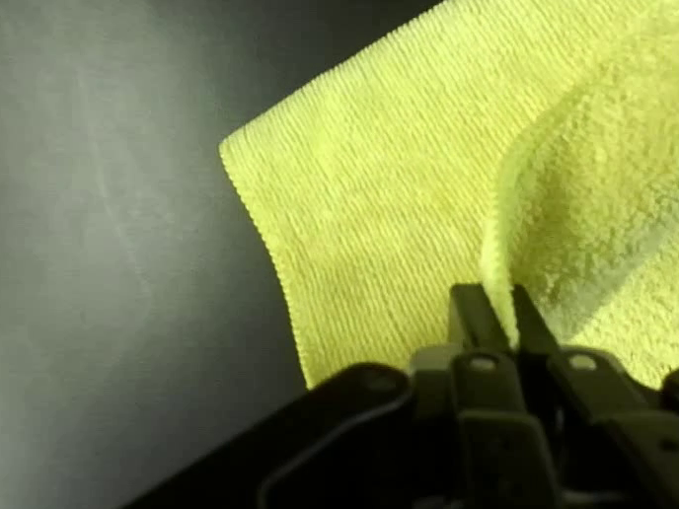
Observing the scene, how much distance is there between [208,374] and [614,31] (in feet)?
0.66

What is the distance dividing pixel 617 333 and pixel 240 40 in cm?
16.0

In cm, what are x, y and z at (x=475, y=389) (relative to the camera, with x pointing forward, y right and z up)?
(11.9, 2.2, -2.2)

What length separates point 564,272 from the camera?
0.17 m

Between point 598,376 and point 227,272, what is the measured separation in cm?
18.4

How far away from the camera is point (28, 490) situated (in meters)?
0.35

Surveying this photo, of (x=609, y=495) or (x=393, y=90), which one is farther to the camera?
(x=393, y=90)

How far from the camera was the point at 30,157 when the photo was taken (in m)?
0.29

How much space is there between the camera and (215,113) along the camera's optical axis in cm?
26.2

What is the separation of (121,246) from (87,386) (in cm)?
7.1

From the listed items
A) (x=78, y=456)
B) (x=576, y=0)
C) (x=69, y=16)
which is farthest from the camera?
(x=78, y=456)

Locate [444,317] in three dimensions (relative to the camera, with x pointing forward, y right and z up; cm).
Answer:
(22.9, 3.3, -2.0)

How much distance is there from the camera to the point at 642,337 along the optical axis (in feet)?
0.76

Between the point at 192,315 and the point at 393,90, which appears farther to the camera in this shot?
the point at 192,315

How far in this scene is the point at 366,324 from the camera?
0.24 metres

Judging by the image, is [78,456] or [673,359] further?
[78,456]

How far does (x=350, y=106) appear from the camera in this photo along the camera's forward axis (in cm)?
24.0

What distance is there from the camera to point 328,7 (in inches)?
9.37

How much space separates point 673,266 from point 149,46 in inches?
7.63

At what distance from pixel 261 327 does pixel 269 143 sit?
0.251 feet

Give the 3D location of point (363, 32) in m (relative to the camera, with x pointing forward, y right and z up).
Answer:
(0.238, 0.008, 0.074)

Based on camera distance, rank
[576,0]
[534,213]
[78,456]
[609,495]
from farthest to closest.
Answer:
[78,456] > [576,0] > [534,213] > [609,495]

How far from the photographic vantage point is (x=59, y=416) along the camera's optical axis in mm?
331
